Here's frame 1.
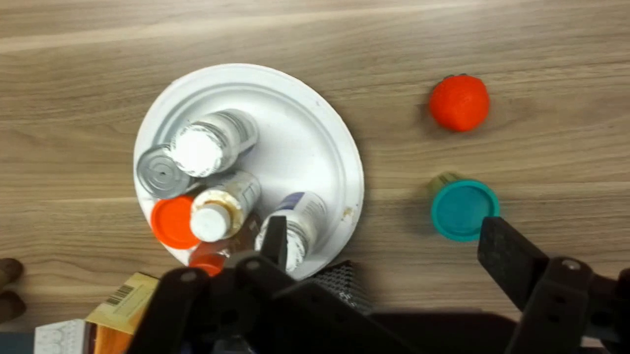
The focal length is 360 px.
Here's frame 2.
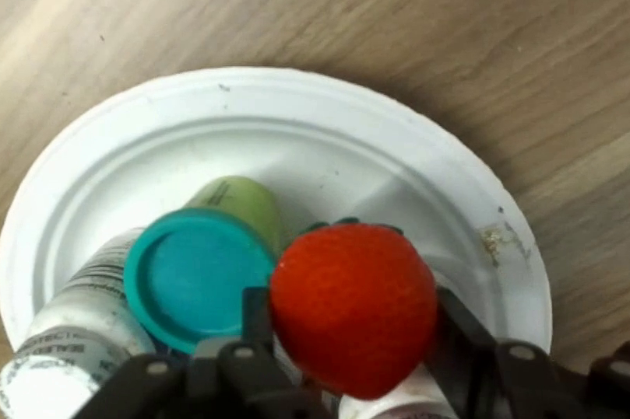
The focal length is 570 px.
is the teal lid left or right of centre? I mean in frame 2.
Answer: left
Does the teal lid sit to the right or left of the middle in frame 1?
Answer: right
